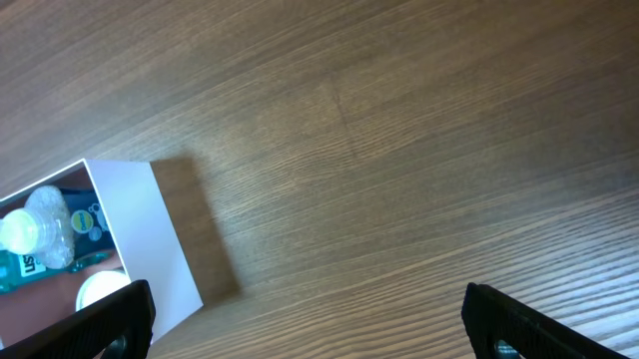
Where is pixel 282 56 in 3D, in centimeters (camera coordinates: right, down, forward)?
(-3.9, -13.9, 36.8)

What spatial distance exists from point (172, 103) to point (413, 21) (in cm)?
29.4

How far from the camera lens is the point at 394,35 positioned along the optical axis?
0.345m

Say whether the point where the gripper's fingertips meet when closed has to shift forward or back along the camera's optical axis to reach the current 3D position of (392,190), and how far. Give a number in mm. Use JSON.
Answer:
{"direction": "forward", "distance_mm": 252}

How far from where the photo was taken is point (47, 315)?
1.304 feet

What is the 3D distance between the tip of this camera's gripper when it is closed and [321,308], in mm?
289

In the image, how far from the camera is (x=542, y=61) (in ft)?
1.045

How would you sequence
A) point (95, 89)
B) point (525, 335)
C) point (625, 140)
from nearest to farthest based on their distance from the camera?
point (525, 335)
point (625, 140)
point (95, 89)

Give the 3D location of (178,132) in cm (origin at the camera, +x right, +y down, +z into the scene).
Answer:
(-16.8, -5.7, 39.3)

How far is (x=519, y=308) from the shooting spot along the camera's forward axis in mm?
74

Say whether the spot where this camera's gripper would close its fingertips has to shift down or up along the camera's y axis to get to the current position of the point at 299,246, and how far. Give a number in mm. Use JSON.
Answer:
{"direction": "down", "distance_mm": 42}

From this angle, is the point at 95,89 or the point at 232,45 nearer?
the point at 232,45

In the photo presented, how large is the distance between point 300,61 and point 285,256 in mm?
222

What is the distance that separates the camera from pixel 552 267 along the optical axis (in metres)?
0.318

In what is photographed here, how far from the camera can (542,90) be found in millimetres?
319

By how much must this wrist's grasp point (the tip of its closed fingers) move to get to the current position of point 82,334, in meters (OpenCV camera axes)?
(-0.047, -0.003, -0.030)

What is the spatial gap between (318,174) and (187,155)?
16.2cm

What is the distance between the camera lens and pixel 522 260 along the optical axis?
32.3cm

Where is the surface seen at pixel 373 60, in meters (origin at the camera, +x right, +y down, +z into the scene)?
(0.062, -0.128, 0.349)

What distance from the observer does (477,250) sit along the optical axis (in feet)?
1.087

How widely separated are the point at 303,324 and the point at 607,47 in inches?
16.47

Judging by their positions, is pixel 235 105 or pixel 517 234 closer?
pixel 517 234

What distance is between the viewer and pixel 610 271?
30.9 centimetres

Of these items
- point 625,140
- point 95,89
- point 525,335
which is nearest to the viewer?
point 525,335

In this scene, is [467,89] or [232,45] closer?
[467,89]

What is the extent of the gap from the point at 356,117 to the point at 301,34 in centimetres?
11.4

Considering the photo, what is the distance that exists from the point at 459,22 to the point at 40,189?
0.453 m
